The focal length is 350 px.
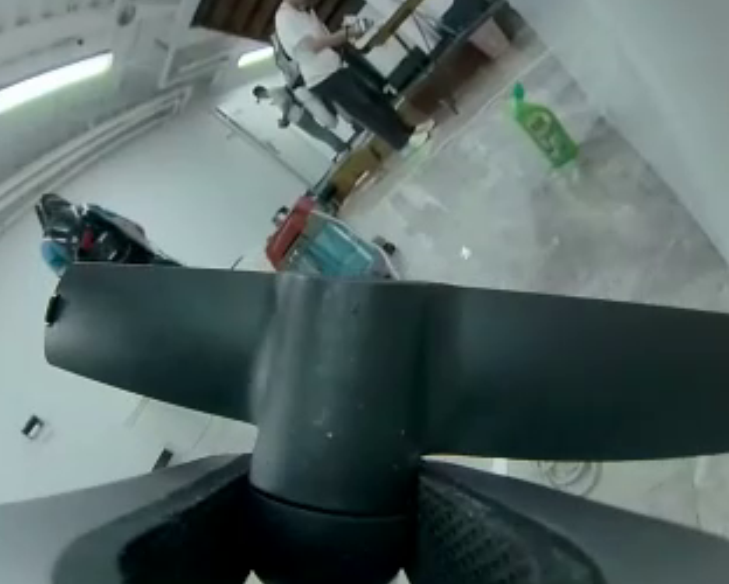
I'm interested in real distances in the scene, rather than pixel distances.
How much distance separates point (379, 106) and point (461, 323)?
2.65m

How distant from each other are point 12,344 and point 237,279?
3.50m

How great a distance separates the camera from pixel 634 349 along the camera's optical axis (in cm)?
8.8

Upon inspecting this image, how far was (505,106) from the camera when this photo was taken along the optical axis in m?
1.49

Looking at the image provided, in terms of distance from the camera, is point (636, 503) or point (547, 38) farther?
point (547, 38)

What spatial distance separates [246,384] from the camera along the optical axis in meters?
0.09

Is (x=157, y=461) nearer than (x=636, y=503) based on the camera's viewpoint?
No

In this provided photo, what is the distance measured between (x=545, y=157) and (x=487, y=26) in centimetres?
219.7

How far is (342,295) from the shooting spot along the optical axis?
0.09m

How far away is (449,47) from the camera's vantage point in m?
2.62

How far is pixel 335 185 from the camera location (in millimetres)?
3805

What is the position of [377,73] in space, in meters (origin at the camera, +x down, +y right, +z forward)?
(-2.413, 0.175, 3.556)

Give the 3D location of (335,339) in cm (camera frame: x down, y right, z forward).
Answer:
(1.1, -0.7, 8.4)

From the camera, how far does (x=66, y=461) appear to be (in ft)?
6.85

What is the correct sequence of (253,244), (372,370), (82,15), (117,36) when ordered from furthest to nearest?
1. (253,244)
2. (117,36)
3. (82,15)
4. (372,370)

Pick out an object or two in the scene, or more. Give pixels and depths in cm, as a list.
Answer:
- nozzle (393, 351): 8.5 cm

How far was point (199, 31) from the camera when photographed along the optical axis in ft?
10.58

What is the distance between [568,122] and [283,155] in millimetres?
4461
